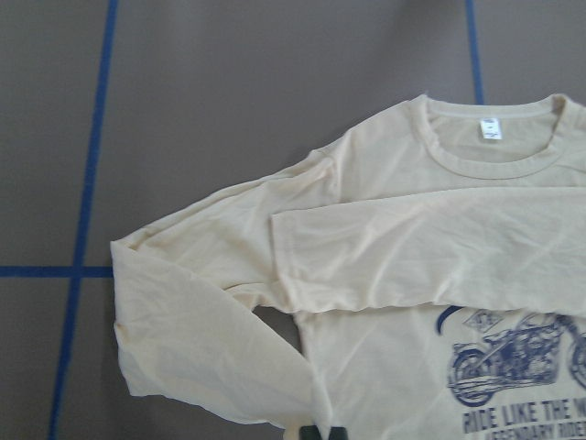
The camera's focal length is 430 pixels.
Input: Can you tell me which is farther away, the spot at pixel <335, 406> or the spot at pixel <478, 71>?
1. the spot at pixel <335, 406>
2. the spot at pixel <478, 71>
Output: 2.
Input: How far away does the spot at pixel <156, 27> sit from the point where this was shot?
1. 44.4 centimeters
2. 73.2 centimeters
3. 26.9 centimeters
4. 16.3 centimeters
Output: 1.
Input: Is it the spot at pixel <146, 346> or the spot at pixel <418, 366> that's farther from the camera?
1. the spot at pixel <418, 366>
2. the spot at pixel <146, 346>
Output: 1.
